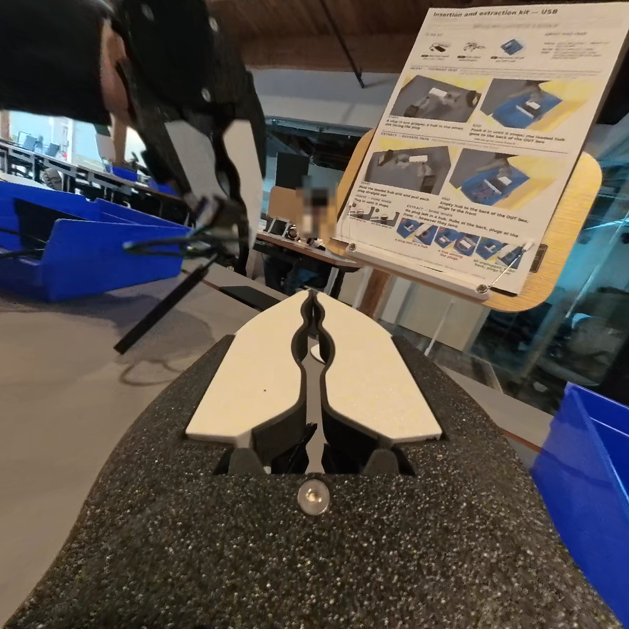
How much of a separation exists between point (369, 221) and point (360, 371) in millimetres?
396

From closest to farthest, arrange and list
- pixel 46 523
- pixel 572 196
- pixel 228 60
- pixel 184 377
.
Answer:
pixel 184 377 → pixel 46 523 → pixel 228 60 → pixel 572 196

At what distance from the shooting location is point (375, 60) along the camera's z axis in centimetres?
341.0

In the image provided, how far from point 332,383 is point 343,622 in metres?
0.046

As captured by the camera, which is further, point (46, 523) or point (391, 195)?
point (391, 195)

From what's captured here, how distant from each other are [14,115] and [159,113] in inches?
298.57

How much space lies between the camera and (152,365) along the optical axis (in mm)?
264

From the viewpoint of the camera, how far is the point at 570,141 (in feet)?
1.163

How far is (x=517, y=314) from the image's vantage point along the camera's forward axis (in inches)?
126.56

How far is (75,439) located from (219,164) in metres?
0.217

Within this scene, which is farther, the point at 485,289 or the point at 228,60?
the point at 485,289

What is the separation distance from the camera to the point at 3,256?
10.98 inches

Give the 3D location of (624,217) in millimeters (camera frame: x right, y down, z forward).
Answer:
(3214, -1007, 2745)

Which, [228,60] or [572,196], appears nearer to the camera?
[228,60]

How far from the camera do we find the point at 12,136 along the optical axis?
461.3 centimetres

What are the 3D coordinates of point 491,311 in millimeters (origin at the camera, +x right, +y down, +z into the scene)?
(2222, -37, 3315)

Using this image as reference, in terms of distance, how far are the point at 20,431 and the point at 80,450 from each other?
0.039 metres

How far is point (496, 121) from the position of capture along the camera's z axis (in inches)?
15.28

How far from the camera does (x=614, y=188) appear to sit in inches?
110.93

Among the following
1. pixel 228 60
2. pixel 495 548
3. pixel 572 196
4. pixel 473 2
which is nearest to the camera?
pixel 495 548

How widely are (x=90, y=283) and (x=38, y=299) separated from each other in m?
0.054

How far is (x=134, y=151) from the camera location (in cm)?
485.0

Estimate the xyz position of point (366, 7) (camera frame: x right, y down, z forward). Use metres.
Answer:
(0.606, -3.532, 3.050)
